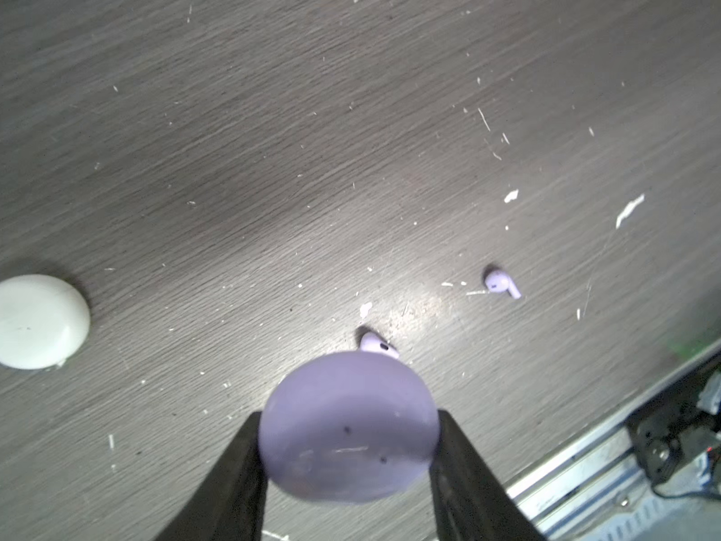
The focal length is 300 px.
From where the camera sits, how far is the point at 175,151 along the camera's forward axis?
0.574 ft

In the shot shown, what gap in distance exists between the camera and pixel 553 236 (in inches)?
9.68

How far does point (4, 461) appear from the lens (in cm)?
18.0

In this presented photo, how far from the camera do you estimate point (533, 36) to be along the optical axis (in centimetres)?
21.7

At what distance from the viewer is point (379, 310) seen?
22.2 cm

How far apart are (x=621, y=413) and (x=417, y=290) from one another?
0.233 meters

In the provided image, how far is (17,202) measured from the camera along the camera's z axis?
0.526 feet

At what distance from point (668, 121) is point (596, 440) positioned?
0.263 metres

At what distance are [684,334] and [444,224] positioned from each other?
26.3 cm

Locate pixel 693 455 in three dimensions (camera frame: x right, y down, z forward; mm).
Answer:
(311, 162, 305)

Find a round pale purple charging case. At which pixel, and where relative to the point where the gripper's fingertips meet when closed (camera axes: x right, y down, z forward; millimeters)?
[347, 431], offset (2, -13, -26)

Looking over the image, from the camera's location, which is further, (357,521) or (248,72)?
(357,521)

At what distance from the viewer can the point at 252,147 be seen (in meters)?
0.184

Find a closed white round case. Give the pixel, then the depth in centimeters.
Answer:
(32,321), 15.5 centimeters

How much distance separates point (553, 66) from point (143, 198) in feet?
0.964

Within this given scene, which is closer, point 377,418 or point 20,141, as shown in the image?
point 377,418

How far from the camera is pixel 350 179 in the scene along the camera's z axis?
0.202 metres

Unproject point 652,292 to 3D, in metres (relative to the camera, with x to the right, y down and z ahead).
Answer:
(0.255, 0.018, 0.279)

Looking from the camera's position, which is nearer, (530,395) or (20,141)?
(20,141)
